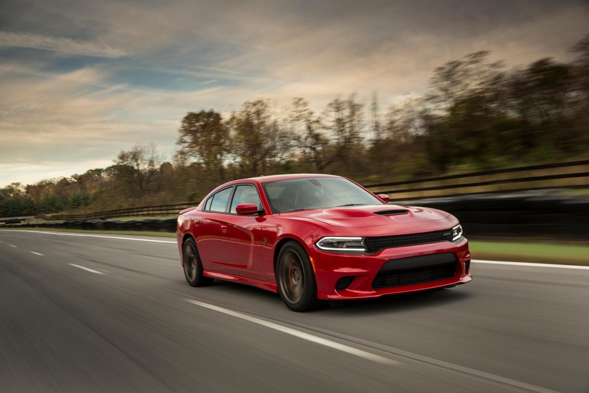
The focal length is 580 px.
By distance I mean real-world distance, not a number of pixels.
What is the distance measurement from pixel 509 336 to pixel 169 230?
21.3 m

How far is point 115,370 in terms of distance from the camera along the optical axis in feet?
14.4

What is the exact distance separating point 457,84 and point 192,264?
18661 mm

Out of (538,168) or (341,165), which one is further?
(341,165)

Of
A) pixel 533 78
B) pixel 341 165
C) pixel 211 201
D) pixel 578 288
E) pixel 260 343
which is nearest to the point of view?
pixel 260 343

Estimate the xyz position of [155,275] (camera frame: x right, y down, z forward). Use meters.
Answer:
(-2.46, 1.39, 10.23)

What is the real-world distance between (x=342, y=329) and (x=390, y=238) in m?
0.95

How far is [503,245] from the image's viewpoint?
32.8 ft

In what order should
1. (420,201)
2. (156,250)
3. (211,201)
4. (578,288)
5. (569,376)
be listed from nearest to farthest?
(569,376)
(578,288)
(211,201)
(420,201)
(156,250)

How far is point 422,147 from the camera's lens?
2623cm

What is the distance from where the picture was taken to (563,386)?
322 cm

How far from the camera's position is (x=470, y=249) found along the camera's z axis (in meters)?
10.1

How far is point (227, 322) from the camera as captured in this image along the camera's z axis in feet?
19.1

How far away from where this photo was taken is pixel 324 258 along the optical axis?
17.8 ft

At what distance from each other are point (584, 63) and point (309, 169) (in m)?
18.9

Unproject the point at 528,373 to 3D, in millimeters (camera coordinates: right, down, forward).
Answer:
(1407, 1064, 3496)

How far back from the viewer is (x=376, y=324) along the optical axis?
508cm

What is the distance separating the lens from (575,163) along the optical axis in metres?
14.4

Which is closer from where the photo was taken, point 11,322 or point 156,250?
point 11,322

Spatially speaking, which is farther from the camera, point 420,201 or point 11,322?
point 420,201

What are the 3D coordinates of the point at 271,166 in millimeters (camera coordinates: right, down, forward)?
(-1476, -1955, 37781)

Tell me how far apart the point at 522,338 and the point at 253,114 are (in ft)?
125

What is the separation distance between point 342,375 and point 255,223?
302 centimetres
